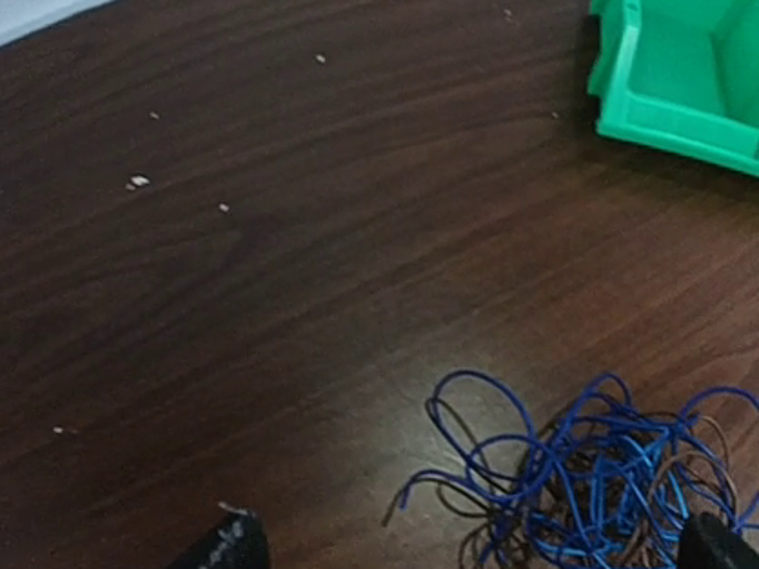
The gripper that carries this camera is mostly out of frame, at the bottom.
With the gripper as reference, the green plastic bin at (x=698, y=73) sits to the right.
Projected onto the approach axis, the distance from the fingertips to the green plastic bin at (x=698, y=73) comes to 378 mm.
